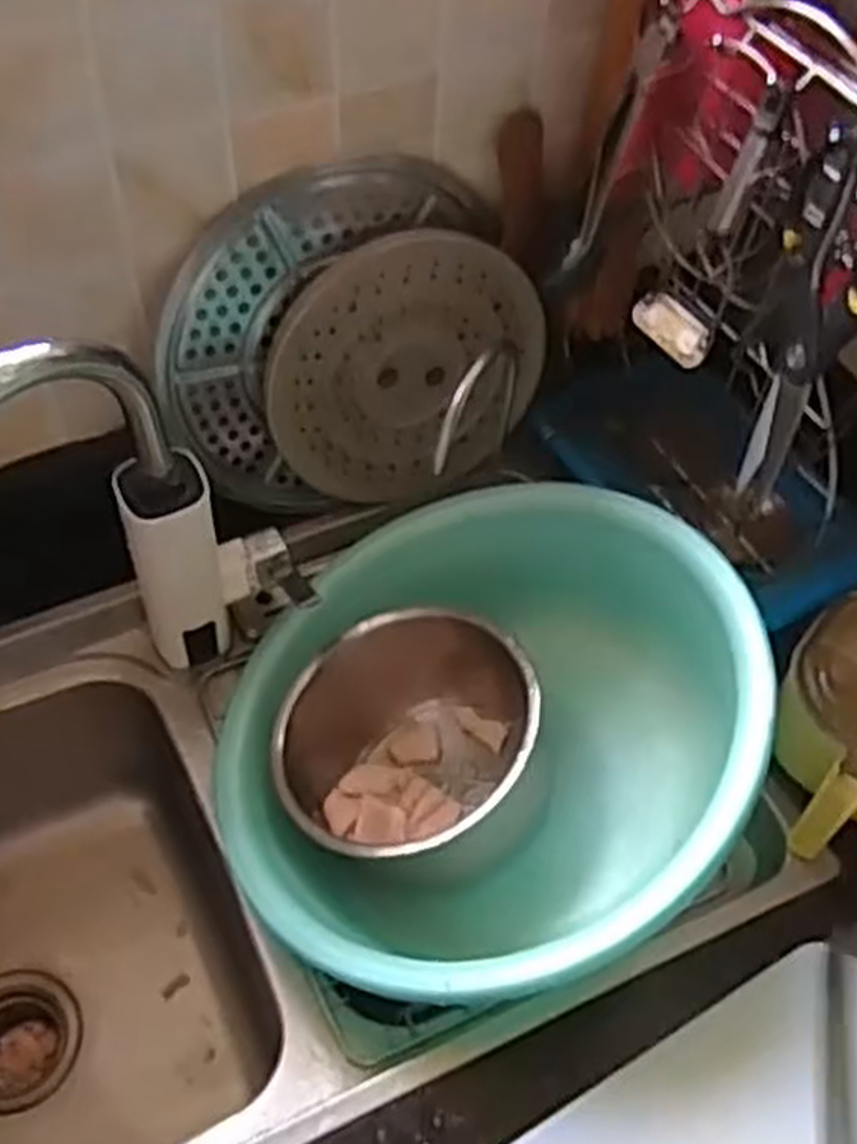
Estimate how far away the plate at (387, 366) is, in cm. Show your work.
Edge pixels: (265, 366), (544, 366)
Actual size ≈ 21.3 cm
Size in pixels = 544 − 265 = 279 px
Focal length ≈ 1120 px
Depth = focal length × actual size / size in pixels = 1120 × 21.3 / 279 = 85.5 cm
